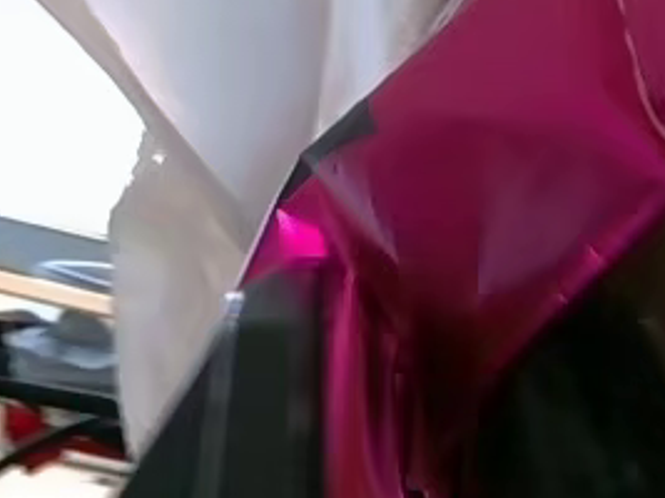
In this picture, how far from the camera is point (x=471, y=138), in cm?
7.3 cm
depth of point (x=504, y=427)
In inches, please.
2.8 in
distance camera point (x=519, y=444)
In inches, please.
2.7 in
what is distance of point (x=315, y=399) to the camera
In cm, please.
6.7 cm
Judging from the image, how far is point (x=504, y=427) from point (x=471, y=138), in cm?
2.1 cm
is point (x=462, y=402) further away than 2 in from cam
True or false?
True
